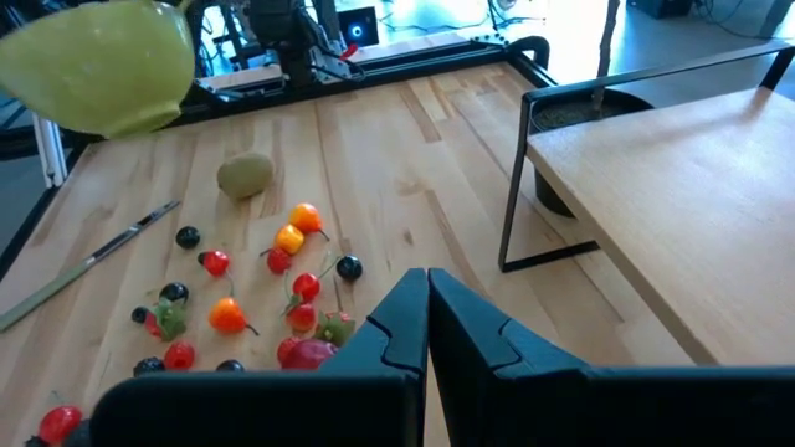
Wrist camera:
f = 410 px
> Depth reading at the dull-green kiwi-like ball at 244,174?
Estimated at 0.484 m.
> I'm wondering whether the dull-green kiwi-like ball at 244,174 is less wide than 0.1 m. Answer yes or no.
yes
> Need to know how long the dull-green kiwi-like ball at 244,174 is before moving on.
Somewhere around 0.068 m.
